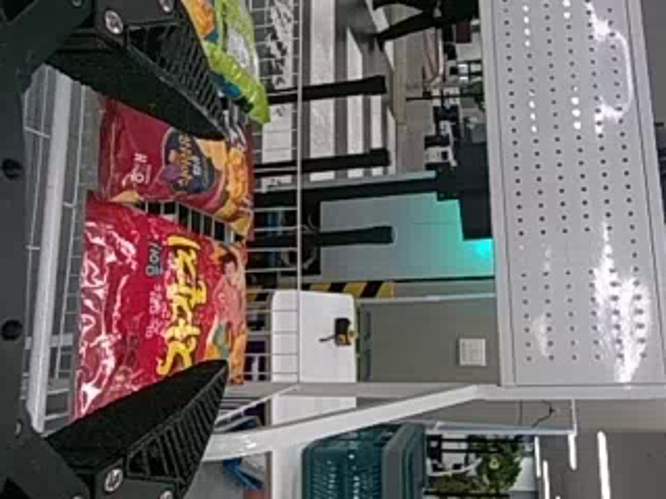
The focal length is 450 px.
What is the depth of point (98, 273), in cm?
33.2
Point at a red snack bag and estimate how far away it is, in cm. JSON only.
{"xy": [163, 165], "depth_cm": 38.8}
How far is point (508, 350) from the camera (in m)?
0.521
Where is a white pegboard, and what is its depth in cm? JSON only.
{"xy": [585, 308], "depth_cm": 51.3}
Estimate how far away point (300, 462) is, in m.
1.043
